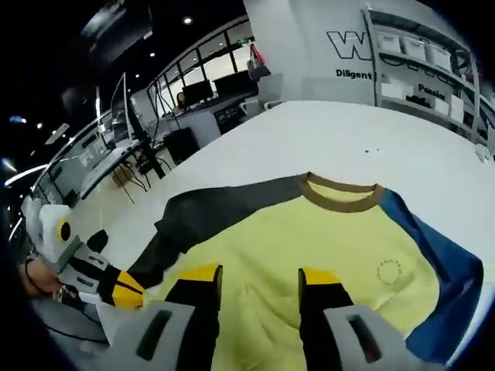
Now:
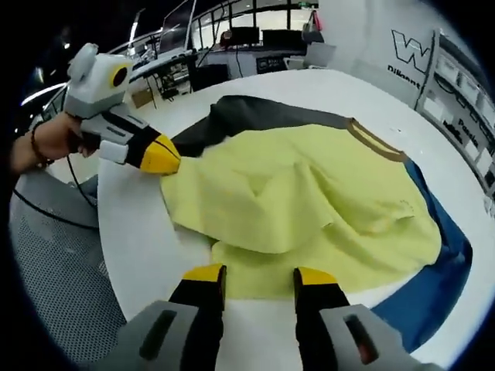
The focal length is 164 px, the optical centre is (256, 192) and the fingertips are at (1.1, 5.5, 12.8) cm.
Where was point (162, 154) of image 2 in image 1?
[126, 296]
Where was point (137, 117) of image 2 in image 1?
[97, 257]
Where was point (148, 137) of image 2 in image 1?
[111, 284]
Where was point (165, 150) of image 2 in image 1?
[126, 290]
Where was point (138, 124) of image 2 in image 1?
[100, 265]
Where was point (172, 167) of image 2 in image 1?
[138, 302]
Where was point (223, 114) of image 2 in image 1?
[169, 232]
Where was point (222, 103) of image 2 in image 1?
[167, 214]
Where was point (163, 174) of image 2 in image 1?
[135, 306]
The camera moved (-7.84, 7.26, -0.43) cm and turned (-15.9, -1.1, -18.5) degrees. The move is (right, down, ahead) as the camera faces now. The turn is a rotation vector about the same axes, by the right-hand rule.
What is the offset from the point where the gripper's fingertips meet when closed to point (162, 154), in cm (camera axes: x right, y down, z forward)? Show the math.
In image 1: (126, 296)
Lens distortion: too large to triangulate
Depth by eye ≈ 14.0 cm
Right of the camera ≈ -9.3 cm
Down from the camera ≈ -3.8 cm
From the fingertips = (right, down, depth) − fingertips = (-9.3, -3.8, 14.0) − (1.1, 5.5, 12.8) = (-10.4, -9.3, 1.2) cm
Between the fingers? no
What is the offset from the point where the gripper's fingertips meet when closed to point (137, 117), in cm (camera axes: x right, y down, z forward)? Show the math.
In image 1: (97, 257)
Lens distortion: too large to triangulate
Depth by eye ≈ 14.5 cm
Right of the camera ≈ -14.6 cm
Down from the camera ≈ -9.2 cm
From the fingertips = (right, down, depth) − fingertips = (-14.6, -9.2, 14.5) − (1.1, 5.5, 12.8) = (-15.7, -14.7, 1.7) cm
Between the fingers? no
